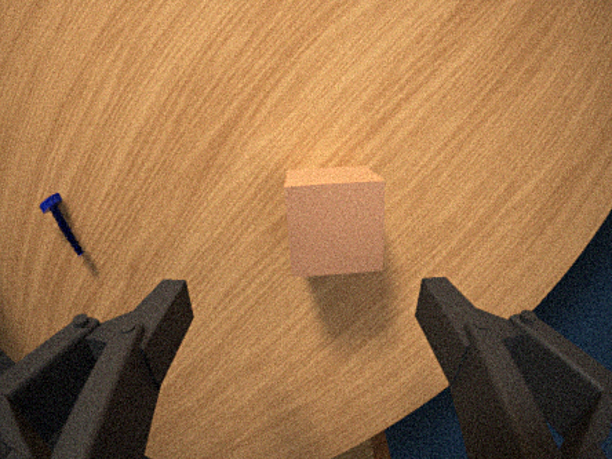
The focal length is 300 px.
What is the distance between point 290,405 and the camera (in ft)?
0.62

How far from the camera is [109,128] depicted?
0.12 meters

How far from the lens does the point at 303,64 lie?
0.12 meters

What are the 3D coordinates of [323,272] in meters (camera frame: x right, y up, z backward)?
(0.006, -0.016, -0.112)

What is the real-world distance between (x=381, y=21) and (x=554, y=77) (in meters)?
0.11

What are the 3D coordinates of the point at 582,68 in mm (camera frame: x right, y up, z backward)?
(167, 96, -111)

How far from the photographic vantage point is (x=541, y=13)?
0.10 meters

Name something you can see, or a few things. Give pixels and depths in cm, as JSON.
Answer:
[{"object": "bolt", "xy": [62, 223], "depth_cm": 13.0}, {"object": "block", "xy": [335, 221], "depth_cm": 10.5}]

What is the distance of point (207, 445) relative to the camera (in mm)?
212

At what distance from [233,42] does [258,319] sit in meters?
0.14

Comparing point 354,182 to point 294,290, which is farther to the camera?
point 294,290

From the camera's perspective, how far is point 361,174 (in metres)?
0.11

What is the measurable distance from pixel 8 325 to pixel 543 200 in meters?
0.42

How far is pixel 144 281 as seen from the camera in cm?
15.2

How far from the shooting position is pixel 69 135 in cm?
12.2

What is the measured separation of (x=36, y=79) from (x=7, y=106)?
0.108 feet
